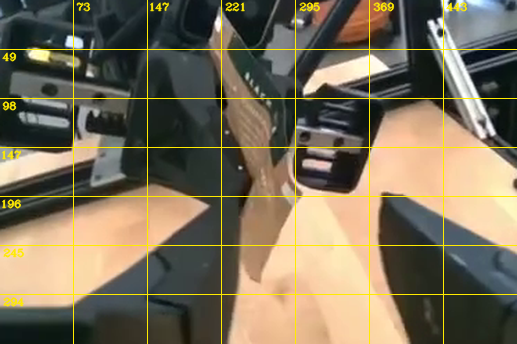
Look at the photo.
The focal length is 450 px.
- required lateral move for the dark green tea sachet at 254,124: left
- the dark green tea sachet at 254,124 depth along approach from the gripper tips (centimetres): 3.0
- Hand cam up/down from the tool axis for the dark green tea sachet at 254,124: up
